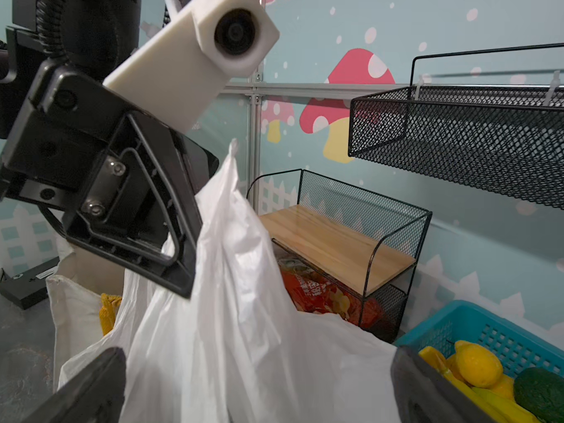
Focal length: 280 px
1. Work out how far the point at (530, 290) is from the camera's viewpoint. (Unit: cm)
45
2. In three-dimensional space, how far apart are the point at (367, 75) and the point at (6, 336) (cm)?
86
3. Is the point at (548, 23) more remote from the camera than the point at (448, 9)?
no
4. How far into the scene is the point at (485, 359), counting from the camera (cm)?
43
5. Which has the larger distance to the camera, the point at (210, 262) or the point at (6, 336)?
point at (6, 336)
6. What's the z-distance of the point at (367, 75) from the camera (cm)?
61
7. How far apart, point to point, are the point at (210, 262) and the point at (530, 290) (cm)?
54
